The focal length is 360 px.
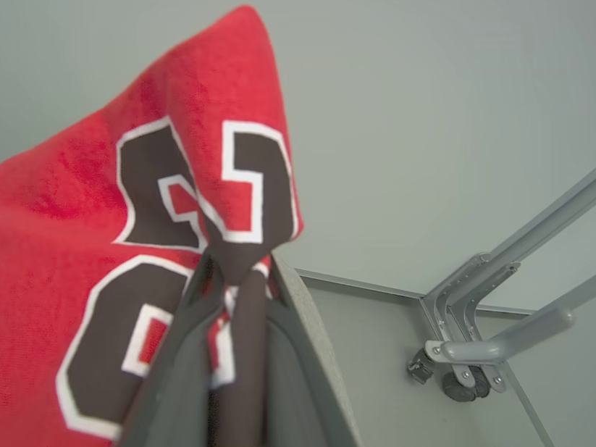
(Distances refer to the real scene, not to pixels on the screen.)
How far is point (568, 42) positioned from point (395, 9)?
0.26 m

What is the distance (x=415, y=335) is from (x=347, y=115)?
0.49 m

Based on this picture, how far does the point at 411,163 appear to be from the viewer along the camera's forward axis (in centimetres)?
62.6

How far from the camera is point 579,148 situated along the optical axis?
68.5 cm

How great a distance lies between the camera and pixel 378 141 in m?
0.58

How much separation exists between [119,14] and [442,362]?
0.76 meters

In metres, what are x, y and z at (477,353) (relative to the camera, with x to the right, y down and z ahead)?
(0.321, 0.235, 0.685)

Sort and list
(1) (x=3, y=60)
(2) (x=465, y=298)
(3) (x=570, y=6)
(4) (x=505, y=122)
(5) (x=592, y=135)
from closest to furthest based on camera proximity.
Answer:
(1) (x=3, y=60)
(3) (x=570, y=6)
(4) (x=505, y=122)
(5) (x=592, y=135)
(2) (x=465, y=298)

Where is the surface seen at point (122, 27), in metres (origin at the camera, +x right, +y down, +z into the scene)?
(-0.200, -0.226, 0.382)

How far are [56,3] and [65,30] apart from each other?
0.090 ft

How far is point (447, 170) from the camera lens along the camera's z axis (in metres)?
0.66

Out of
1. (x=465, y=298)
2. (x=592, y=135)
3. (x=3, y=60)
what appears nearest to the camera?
(x=3, y=60)

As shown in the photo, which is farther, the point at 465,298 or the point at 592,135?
the point at 465,298

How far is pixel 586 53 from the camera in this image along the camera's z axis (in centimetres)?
54.9

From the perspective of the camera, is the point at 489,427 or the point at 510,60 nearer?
the point at 510,60

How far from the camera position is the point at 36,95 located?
40.5cm

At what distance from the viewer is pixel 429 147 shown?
61.1cm

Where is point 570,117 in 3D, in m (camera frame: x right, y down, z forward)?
(0.429, -0.169, 0.627)

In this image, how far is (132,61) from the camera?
0.41m

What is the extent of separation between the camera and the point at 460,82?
540mm

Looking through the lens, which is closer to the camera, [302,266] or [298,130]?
[298,130]

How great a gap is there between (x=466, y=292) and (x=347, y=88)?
53.8 centimetres

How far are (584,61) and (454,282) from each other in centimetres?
45.9
